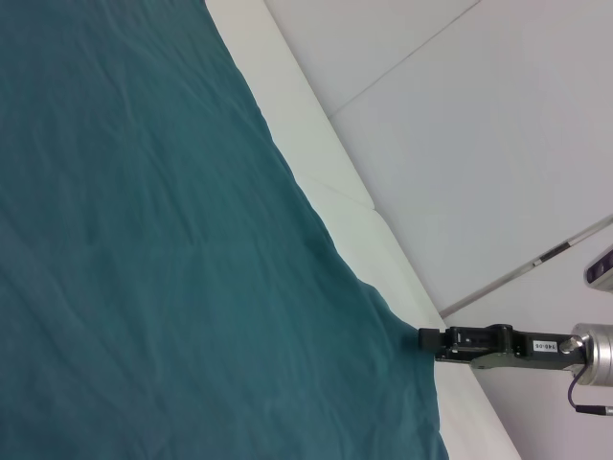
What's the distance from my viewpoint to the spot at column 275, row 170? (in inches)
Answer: It's roughly 24 in from the lens.
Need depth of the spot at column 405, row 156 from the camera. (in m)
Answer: Depth: 0.91 m.
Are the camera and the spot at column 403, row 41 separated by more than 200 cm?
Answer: No
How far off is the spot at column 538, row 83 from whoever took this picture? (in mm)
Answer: It's roughly 816 mm from the lens.
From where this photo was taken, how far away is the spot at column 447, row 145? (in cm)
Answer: Close to 88 cm.
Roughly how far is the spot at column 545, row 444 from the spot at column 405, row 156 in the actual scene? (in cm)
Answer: About 45 cm apart.
